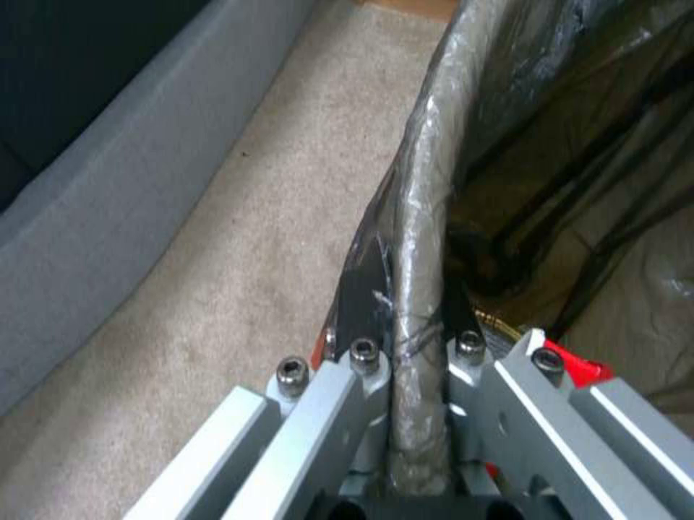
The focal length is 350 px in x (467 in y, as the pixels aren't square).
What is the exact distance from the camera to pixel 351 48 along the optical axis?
788mm

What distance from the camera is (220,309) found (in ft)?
1.848

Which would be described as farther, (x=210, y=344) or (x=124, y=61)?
(x=210, y=344)

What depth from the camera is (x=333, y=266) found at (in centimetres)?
56.9

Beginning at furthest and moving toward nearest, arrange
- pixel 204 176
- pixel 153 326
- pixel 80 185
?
pixel 204 176
pixel 153 326
pixel 80 185

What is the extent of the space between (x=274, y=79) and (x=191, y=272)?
375 mm

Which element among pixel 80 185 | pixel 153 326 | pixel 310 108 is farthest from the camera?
pixel 310 108

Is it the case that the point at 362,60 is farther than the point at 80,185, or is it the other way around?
the point at 362,60

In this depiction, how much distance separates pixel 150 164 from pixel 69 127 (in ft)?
0.363

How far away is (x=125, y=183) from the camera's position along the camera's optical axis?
19.64 inches

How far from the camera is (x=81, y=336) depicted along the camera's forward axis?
548 millimetres

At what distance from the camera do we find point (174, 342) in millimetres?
549

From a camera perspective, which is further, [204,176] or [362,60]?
[362,60]

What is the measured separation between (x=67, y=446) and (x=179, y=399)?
16.5cm

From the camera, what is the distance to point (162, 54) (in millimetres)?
505

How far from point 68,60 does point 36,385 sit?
373 millimetres

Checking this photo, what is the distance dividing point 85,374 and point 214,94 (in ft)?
1.297

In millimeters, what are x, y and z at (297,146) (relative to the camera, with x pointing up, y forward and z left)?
(177, 687, 96)

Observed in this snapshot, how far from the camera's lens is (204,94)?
584mm

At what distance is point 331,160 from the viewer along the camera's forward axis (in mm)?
662

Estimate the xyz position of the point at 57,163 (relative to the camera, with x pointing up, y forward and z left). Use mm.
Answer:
(97, 429, 356)

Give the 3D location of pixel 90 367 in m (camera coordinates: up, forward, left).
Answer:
(-0.116, 0.547, 0.400)

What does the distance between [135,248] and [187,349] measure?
15.1 cm
